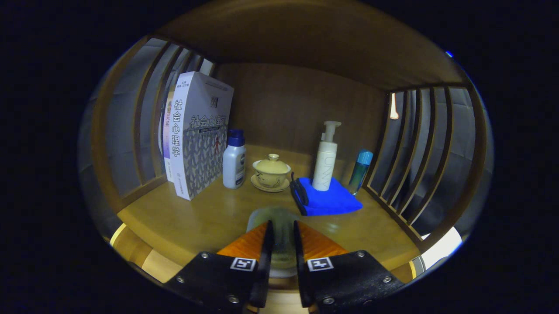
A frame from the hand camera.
Prompt: How far into the scene is the spot at pixel 388,234, counting from the camera?
Response: 7.1 in

Prompt: Give me the range from the camera to the spot at pixel 209,88.
Response: 7.6 in

Prompt: Under 9 in from the camera, the spot at pixel 318,135?
Response: no

Prompt: distance from camera to the spot at pixel 379,210?
Response: 10.5 in

Prompt: Kindly provide the distance between the spot at pixel 209,88 and the spot at pixel 193,229.
Response: 10.4 in

Prompt: What distance separates the spot at pixel 193,229 from the camera?
Response: 6.1 in

Prompt: what depth is the spot at pixel 386,184 at
Response: 11.5 in

